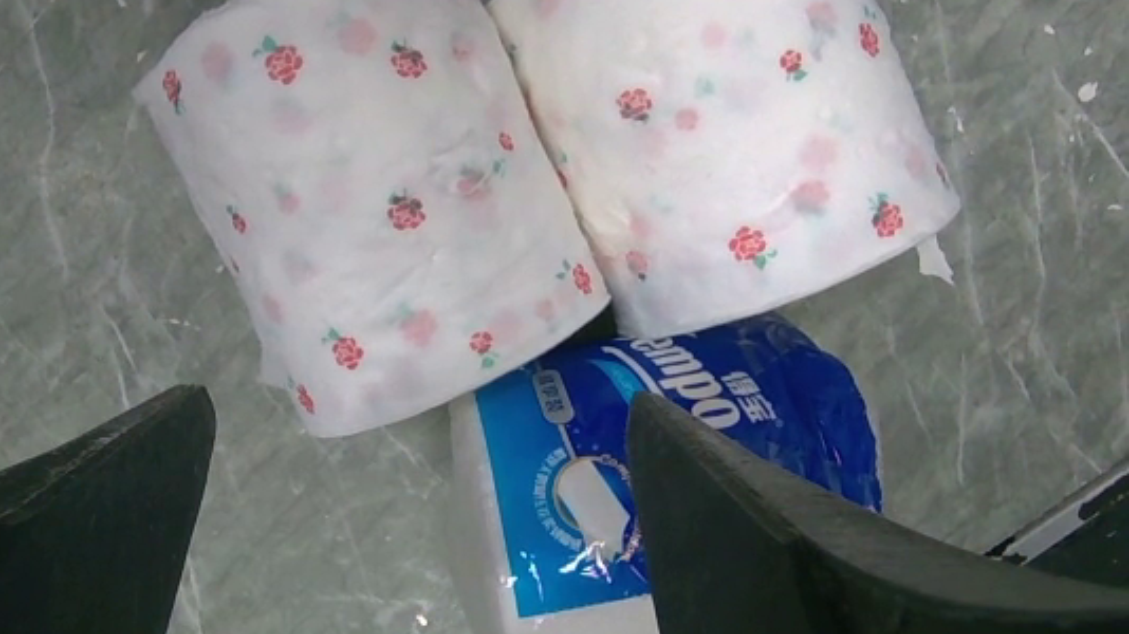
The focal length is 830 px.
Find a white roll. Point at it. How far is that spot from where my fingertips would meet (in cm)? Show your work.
Where the fingertips would meet: pixel (457, 416), depth ≈ 14.9 cm
White roll: pixel (732, 125), depth ≈ 21.6 cm
Forward = object depth - fingertip depth = 21.6 - 14.9 = 6.7 cm
Right of the fingertips ≈ 7.2 cm
Down from the fingertips ≈ -6.7 cm
Straight-line distance = sqrt(forward^2 + right^2 + down^2) = sqrt(6.7^2 + 7.2^2 + (-6.7)^2) = 11.9 cm
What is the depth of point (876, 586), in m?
0.065
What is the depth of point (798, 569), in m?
0.075
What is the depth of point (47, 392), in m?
0.319
